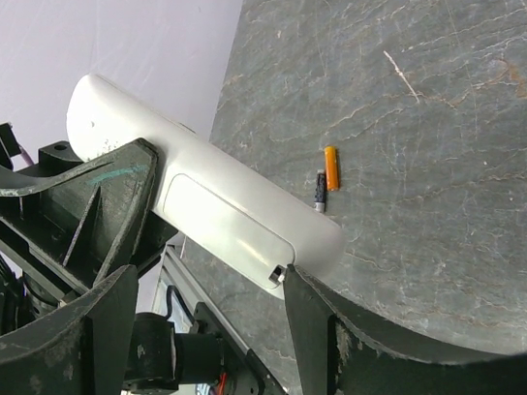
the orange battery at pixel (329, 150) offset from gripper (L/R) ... Right 4.5 inches
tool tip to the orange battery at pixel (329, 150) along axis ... 8.1 inches
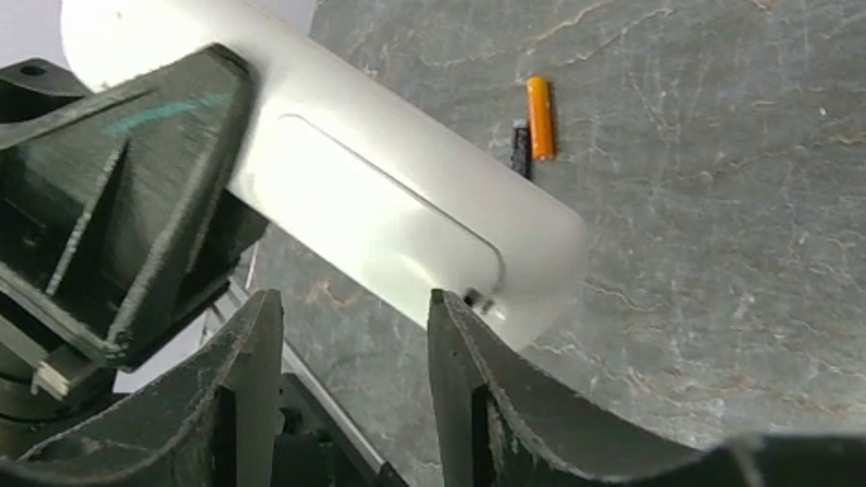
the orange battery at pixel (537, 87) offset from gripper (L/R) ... Right 3.7 inches
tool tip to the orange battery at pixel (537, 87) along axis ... 8.0 inches
